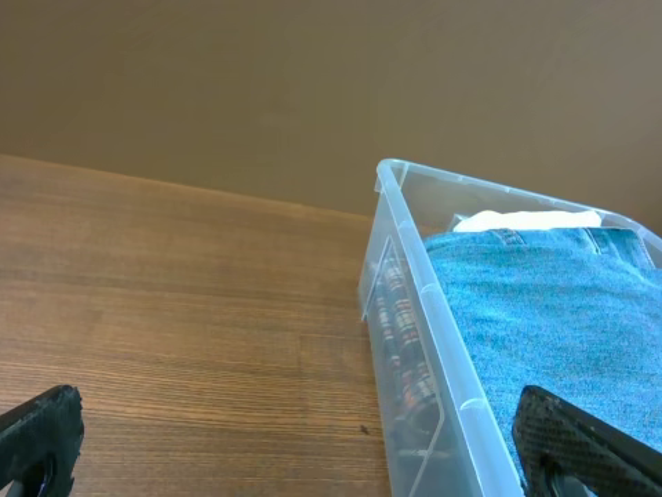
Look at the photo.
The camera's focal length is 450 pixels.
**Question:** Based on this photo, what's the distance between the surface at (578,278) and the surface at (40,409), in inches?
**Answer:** The surface at (578,278) and the surface at (40,409) sit about 10.7 inches from each other.

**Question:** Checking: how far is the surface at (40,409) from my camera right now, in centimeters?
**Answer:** Along the camera's viewing axis, the surface at (40,409) is 7.8 centimeters out.

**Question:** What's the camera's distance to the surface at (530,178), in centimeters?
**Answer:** From the lens, the surface at (530,178) is about 67.0 centimeters away.

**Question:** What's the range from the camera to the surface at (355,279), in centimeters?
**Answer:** Measured from the camera, the surface at (355,279) is 49.4 centimeters away.

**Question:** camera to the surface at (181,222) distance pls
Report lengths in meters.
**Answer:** Looking through the camera, the surface at (181,222) is about 0.501 meters away.

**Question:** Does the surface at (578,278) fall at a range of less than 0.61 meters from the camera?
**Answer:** Yes.

